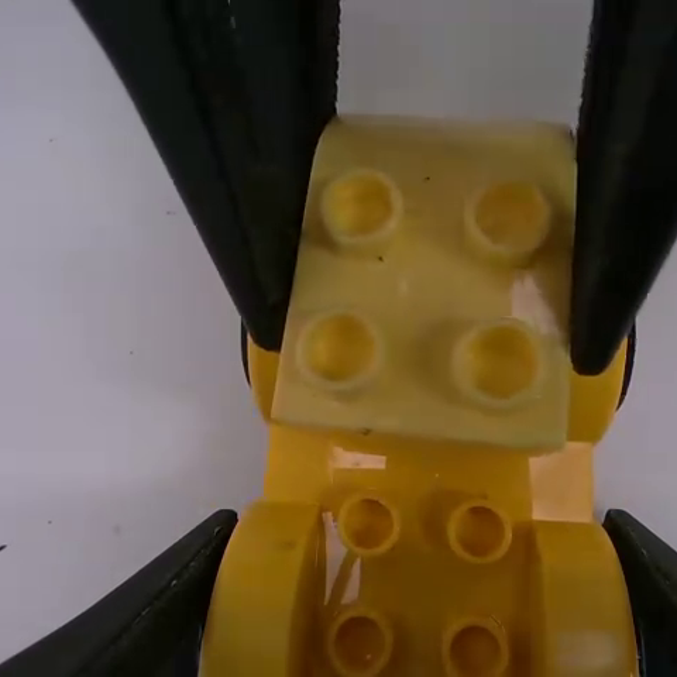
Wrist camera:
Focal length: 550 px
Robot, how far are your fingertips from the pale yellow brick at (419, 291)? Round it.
Looks like 5 cm.
